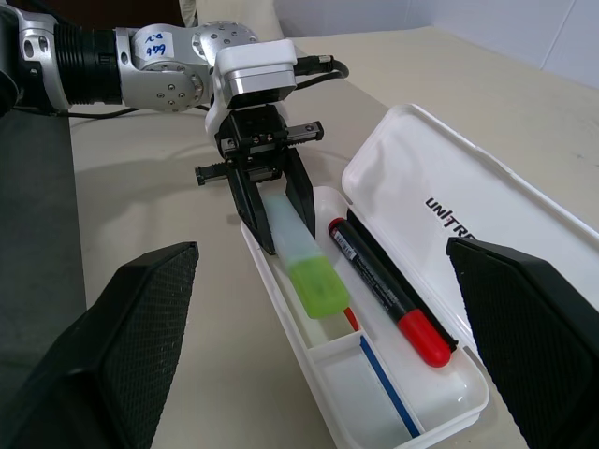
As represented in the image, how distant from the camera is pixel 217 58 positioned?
0.214 metres

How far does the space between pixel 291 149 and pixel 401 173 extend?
8.7cm

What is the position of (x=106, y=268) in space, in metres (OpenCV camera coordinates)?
(-0.137, 0.033, 0.268)

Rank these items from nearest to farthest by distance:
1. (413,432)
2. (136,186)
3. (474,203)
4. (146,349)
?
1. (146,349)
2. (413,432)
3. (474,203)
4. (136,186)

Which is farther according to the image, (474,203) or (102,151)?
(102,151)

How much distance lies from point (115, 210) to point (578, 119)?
60.3 cm

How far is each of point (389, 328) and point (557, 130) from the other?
422 millimetres

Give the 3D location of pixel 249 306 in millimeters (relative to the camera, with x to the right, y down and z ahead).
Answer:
(-30, 56, 249)

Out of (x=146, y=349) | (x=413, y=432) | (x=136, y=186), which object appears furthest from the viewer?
(x=136, y=186)

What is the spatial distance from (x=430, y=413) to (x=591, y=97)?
62.1cm

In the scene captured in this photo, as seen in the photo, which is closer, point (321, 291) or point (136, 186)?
point (321, 291)

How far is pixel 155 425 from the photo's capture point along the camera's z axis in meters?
0.072

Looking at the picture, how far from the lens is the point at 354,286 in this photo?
0.264 meters

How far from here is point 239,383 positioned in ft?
0.689

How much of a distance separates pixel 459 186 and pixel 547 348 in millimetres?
208

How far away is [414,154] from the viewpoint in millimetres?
281

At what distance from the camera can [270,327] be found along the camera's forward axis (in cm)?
23.7

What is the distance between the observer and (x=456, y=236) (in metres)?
0.250

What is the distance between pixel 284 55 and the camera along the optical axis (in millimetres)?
217

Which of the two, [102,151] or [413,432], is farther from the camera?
[102,151]

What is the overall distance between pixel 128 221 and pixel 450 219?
25.2cm

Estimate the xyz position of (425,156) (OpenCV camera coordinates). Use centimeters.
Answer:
(9.8, -5.0, 27.4)

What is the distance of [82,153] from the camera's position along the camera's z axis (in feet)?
1.245
